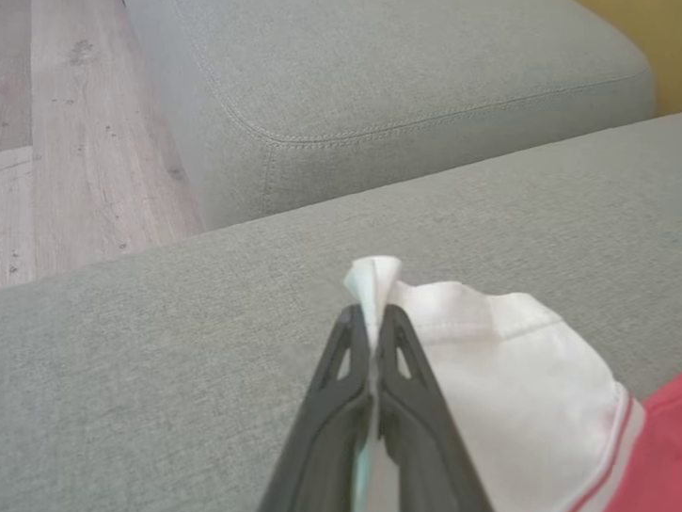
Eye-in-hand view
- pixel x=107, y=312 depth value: 9.4 inches
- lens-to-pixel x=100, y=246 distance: 30.3 inches
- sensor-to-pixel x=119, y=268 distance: 10.5 inches
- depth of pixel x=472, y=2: 21.7 inches
